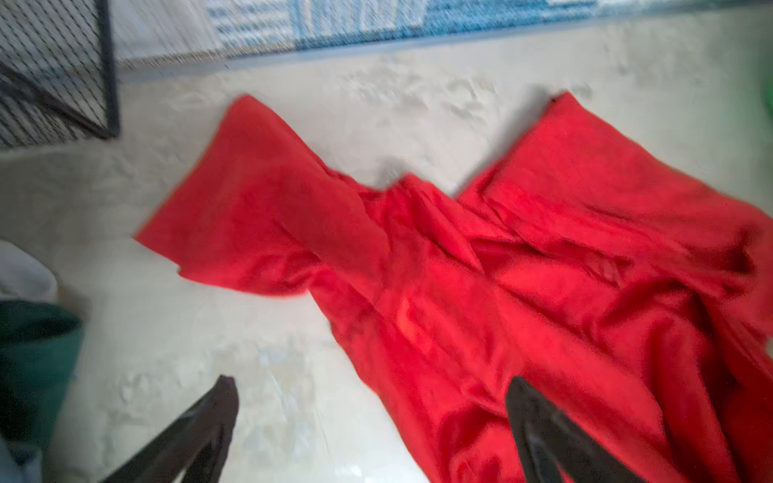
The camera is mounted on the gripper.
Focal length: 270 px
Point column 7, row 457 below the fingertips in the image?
Yes.

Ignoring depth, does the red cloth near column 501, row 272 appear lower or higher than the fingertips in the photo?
Higher.

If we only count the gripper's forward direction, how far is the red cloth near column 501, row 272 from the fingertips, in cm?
Approx. 12 centimeters.

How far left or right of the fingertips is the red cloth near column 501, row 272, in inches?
4 inches to the right.

